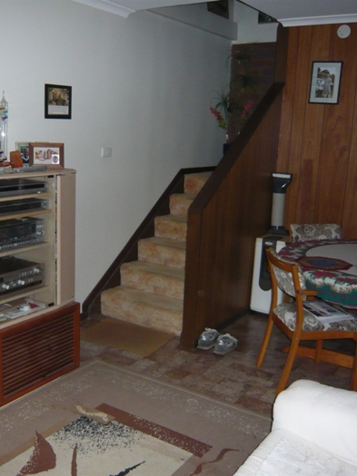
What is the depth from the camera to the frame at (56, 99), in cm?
356.5
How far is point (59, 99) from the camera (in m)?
3.555
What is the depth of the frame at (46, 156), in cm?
330.2
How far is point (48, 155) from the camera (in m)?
3.287
